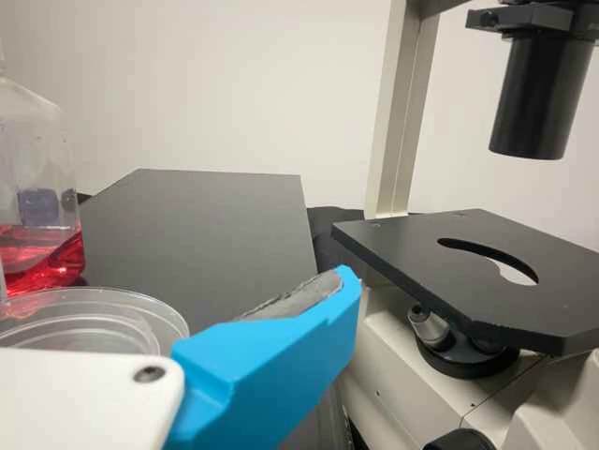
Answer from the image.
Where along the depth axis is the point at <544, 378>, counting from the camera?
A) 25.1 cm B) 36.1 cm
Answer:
A)
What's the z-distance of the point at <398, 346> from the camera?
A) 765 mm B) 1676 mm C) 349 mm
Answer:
C)
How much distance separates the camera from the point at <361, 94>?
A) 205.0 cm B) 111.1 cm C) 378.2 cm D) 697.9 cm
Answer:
B)
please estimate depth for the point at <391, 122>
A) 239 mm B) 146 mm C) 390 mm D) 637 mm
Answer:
C)
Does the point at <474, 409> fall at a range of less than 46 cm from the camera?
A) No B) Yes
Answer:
B)
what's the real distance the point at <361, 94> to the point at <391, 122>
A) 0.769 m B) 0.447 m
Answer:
A)
